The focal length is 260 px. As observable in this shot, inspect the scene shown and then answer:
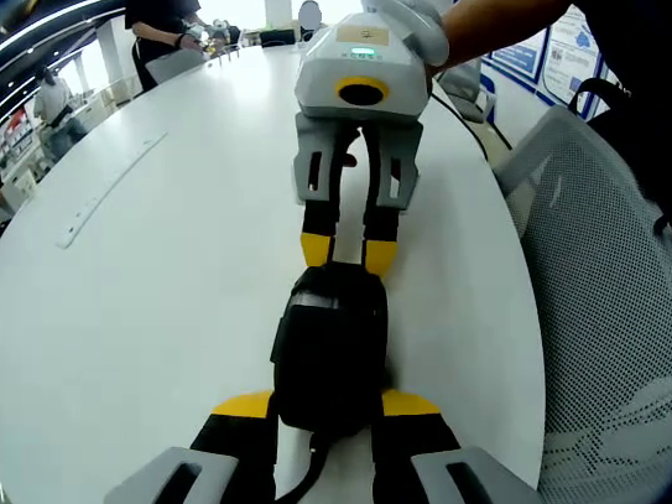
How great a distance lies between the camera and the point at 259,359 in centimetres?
16.7

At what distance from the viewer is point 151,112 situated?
0.54m

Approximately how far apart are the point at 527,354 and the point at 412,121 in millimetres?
208

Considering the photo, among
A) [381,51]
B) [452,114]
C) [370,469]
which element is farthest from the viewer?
[452,114]

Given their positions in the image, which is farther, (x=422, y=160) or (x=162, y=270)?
(x=422, y=160)

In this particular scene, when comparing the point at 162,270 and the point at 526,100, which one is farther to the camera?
the point at 526,100

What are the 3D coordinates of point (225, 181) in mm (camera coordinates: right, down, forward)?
(-133, -87, 290)

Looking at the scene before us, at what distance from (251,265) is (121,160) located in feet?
1.40

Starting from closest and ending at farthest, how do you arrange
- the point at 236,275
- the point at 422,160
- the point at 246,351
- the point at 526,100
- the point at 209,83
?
the point at 246,351, the point at 236,275, the point at 422,160, the point at 209,83, the point at 526,100

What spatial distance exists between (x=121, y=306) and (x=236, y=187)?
7.16 inches

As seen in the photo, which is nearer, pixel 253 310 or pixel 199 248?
pixel 253 310

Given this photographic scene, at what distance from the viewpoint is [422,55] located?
0.331 feet

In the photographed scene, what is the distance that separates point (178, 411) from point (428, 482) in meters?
0.17

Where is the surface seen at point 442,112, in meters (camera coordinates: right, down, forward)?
(0.224, -0.301, 0.466)

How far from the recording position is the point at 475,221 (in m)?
0.26

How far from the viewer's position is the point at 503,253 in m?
0.23

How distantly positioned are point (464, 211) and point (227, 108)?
1.628 ft

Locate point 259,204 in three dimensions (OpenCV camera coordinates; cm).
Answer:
(-8.0, -5.0, 26.2)

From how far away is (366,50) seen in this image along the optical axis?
0.09 m

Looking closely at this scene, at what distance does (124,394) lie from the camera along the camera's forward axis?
135 mm

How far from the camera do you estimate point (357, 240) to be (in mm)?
235

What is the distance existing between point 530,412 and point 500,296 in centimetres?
11.0

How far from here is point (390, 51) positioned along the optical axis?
9.0 centimetres
